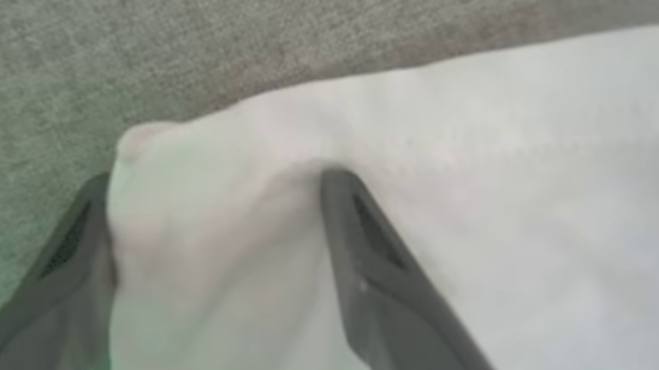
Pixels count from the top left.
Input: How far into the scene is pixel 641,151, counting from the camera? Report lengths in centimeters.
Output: approx. 11.3 cm
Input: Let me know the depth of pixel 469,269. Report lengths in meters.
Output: approx. 0.108 m
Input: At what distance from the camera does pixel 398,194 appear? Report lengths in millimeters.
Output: approx. 105 mm
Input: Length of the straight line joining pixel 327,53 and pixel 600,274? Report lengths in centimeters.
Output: approx. 6.1 cm
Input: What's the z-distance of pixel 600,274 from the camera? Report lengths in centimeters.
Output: approx. 11.2 cm
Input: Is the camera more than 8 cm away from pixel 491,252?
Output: yes
